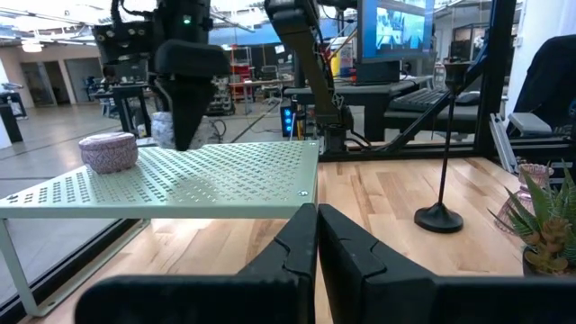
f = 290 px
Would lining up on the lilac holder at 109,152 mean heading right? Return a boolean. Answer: false
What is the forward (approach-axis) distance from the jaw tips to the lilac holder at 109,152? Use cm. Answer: 26.2cm
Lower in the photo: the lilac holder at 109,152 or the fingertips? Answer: the fingertips
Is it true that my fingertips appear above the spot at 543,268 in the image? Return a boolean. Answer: true
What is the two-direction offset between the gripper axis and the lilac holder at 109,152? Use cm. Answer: 24.7cm left, then 5.9cm down
